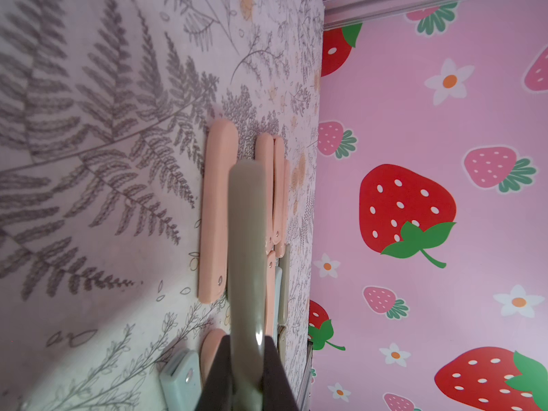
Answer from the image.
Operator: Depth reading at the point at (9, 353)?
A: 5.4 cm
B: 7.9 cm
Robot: A
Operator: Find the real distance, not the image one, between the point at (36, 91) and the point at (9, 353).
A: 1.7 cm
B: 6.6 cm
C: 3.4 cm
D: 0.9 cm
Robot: B
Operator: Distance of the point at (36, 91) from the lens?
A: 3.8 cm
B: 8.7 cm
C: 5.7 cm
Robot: C
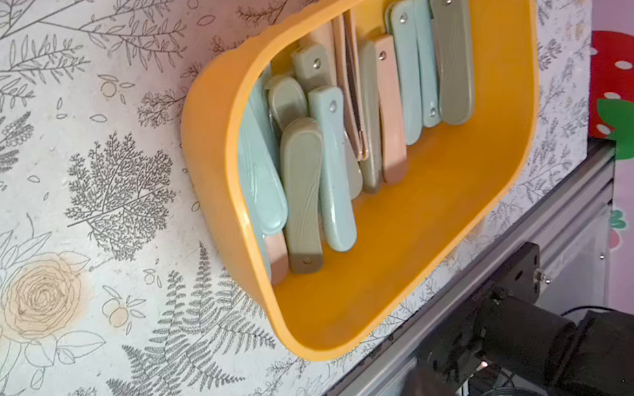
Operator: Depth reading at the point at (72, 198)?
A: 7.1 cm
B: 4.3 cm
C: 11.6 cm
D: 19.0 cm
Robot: D
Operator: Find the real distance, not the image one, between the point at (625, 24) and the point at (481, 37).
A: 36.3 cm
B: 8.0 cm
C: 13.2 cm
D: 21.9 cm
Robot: A
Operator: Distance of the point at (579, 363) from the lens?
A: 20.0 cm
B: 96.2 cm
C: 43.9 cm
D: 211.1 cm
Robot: C
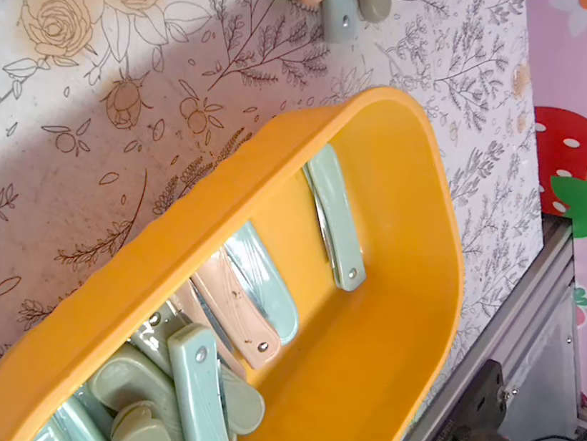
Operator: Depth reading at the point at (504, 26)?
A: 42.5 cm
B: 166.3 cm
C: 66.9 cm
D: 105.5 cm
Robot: A
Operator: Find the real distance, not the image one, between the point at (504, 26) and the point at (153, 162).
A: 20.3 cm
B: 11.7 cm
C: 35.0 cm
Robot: C
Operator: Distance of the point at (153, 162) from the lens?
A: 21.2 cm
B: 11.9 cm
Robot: A
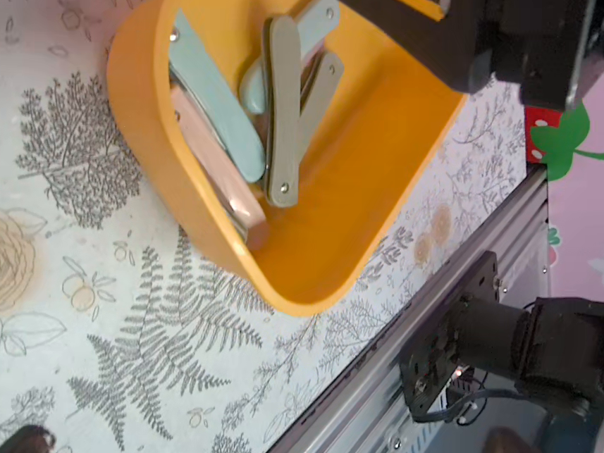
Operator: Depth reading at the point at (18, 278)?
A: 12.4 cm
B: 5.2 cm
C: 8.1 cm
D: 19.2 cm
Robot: D
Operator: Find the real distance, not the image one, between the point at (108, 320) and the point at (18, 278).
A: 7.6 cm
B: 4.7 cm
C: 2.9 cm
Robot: B
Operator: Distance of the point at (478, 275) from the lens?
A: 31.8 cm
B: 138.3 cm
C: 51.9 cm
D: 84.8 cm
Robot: C
